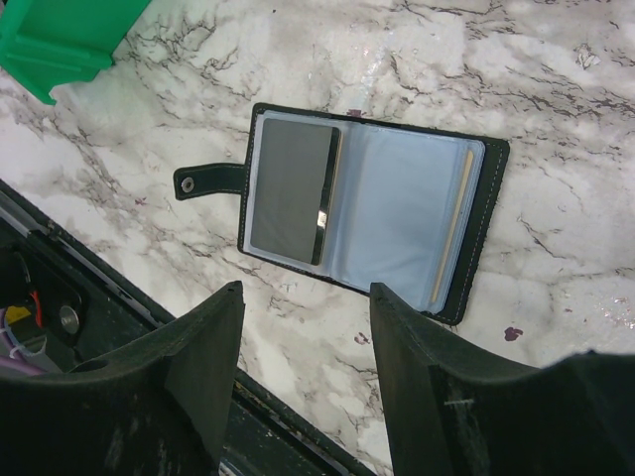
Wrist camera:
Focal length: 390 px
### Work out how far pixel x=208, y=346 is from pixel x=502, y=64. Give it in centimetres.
The distance is about 18.9 cm.

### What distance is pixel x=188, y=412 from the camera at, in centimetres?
The camera is 8.6 cm from pixel x=188, y=412.

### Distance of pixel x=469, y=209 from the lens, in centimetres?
Roughly 20.2 cm from the viewpoint.

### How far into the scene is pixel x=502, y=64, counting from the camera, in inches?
Somewhere near 7.5 in.

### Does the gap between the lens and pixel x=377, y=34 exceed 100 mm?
Yes.

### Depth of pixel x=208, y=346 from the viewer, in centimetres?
Roughly 10.2 cm from the viewpoint.

